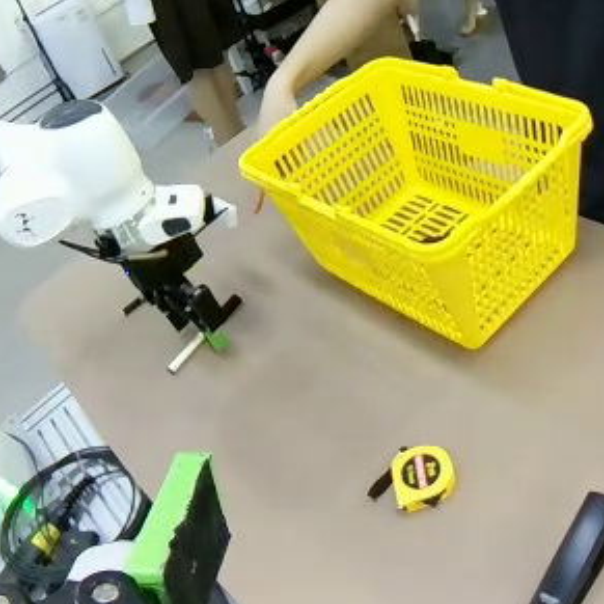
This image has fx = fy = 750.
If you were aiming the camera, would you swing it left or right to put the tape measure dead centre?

Right.

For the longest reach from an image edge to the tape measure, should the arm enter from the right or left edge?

Left.

